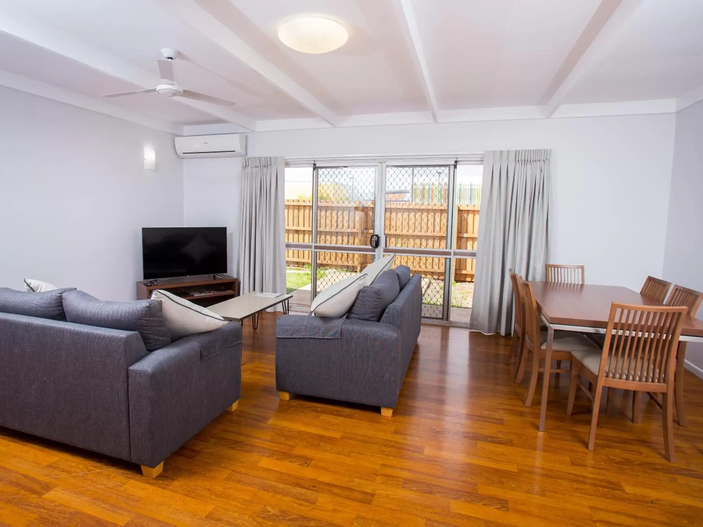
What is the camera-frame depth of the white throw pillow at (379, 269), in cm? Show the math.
Opposite edges: (365, 280), (395, 255)
True size across the view ≈ 35.6 cm
Size in the image = √((395 − 365)² + (280 − 255)²) = 39 px
Focal length ≈ 410 px
Depth = focal length × true size / size in the image = 410 × 35.6 / 39 = 374.3 cm
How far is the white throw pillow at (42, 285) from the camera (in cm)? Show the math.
Opposite edges: (24, 282), (57, 288)
True size across the view ≈ 20.8 cm
Size in the image = √((57 − 24)² + (288 − 282)²) = 34 px
Depth = focal length × true size / size in the image = 410 × 20.8 / 34 = 250.8 cm
